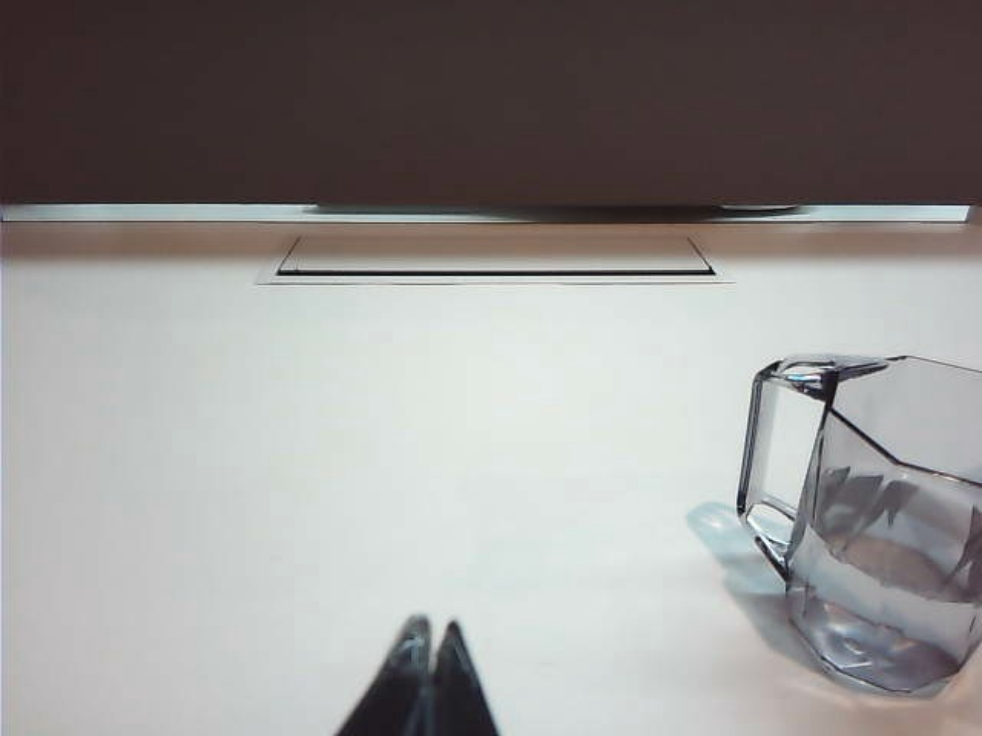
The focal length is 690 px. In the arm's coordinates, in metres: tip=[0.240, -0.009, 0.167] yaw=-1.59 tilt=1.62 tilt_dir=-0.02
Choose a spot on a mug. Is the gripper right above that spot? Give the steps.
Mug: pixel (883, 523)
Where the gripper would land: below the image
Gap right in the image ≈ 0.128 m
Gap up in the image ≈ 0.111 m
Image right, in the arm's axes = (cos(yaw), sin(yaw)) = (cos(-1.59), sin(-1.59)) = (-0.019, -1.000)
Image up, in the arm's axes = (-sin(yaw), cos(yaw)) = (1.000, -0.019)
Move = gap right × image right + gap up × image up = 0.128 × (-0.019, -1.000) + 0.111 × (1.000, -0.019) = (0.109, -0.130) m
Goal = tip + move = (0.240, -0.009) + (0.109, -0.130) = (0.349, -0.139) m
Length of the move = √(0.109² + (-0.130)²) = 0.170 m
Lined up (within 0.02 m)? 0.170 ≥ 0.02, so no
